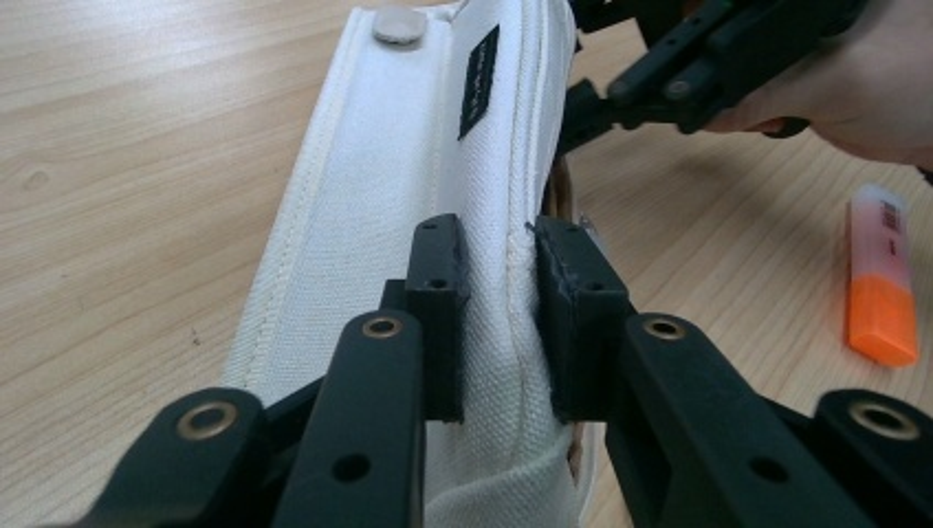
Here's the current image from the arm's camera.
How wide is the orange highlighter, for grasping purposes?
1. 0.8cm
2. 1.5cm
3. 5.1cm
4. 2.8cm
4

How far does the camera sit from the orange highlighter?
1. 56.1cm
2. 35.2cm
3. 22.0cm
4. 13.8cm
3

Depth to the pouch, please.
1. 19.7cm
2. 28.6cm
1

